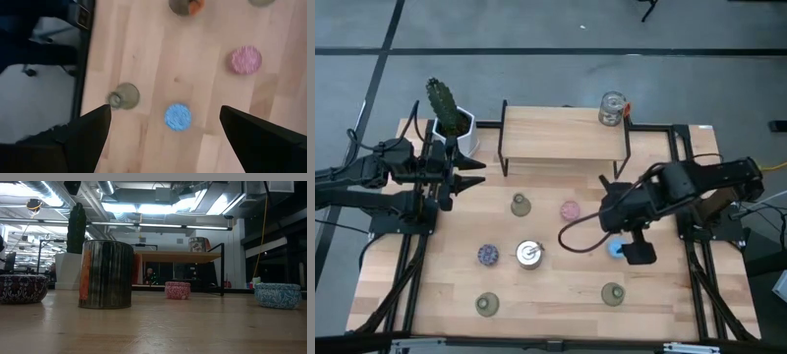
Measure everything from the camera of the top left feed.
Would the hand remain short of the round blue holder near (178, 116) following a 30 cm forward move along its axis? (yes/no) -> no
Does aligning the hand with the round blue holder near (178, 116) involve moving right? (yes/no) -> yes
